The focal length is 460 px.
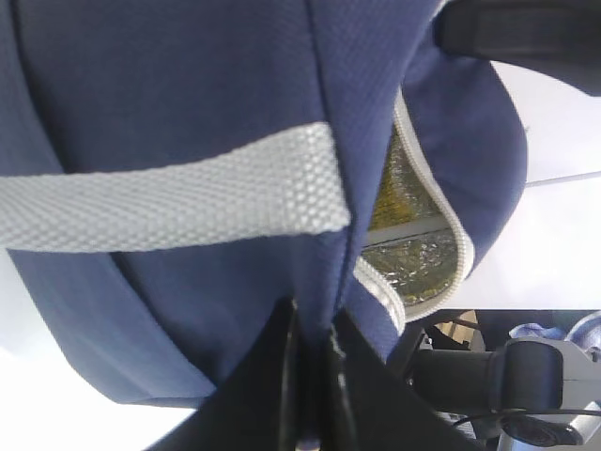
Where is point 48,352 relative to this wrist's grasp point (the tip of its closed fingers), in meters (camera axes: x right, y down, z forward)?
(-0.139, 0.046, 0.132)

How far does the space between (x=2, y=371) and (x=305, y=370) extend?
208mm

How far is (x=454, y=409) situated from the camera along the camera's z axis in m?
0.531

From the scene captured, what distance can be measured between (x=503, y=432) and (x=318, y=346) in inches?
20.21

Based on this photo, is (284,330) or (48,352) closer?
(284,330)

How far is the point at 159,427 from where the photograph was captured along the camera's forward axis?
297 millimetres

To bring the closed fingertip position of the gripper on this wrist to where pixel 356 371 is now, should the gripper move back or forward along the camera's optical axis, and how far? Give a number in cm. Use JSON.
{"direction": "back", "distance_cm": 3.8}

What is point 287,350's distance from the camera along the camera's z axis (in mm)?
88

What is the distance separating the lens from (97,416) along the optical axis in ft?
0.881

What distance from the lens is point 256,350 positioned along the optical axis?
89 millimetres

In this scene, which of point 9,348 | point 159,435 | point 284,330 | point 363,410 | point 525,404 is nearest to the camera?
point 363,410

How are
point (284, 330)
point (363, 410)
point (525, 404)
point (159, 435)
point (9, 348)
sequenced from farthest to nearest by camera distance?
point (525, 404) > point (159, 435) > point (9, 348) > point (284, 330) > point (363, 410)

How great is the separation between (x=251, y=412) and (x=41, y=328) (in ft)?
0.747

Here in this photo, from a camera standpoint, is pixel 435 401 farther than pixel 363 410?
Yes

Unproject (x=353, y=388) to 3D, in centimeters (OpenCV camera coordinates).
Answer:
(0.9, 2.9, 7.6)

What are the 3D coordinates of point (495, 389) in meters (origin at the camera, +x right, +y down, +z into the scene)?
(0.213, 0.197, 0.512)

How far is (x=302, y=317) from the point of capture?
10.1 centimetres

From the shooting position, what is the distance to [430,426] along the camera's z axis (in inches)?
2.59

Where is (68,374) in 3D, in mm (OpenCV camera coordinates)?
(-129, 91, 259)

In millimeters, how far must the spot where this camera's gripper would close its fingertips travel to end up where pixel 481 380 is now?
476

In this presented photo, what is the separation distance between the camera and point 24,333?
245mm

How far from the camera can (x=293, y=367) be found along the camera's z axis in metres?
0.089

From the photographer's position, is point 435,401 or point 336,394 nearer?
point 336,394

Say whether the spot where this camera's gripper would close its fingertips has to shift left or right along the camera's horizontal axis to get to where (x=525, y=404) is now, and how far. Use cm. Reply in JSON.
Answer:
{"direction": "right", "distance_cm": 23.5}

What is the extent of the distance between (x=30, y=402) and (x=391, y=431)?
246 millimetres

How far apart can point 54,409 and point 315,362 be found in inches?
8.52
